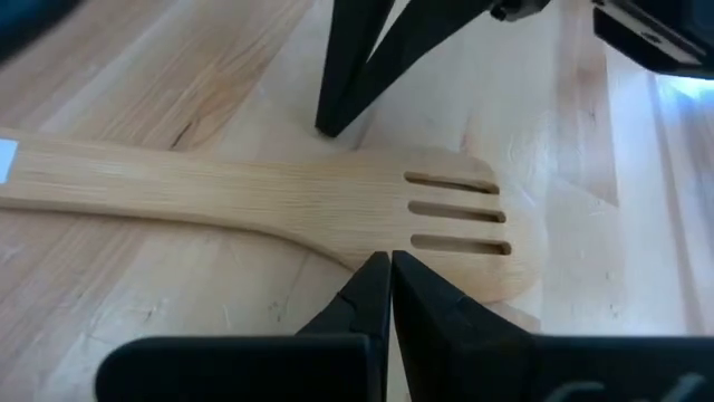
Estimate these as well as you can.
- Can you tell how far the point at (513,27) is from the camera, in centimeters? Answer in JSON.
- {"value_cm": 21.8}
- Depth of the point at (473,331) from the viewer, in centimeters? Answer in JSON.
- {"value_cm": 6.0}
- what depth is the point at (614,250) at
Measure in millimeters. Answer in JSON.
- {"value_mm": 164}
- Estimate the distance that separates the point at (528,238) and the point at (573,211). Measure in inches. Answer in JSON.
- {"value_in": 1.6}
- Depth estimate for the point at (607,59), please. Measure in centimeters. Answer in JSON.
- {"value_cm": 24.0}
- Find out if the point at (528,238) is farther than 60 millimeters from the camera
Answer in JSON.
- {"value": true}
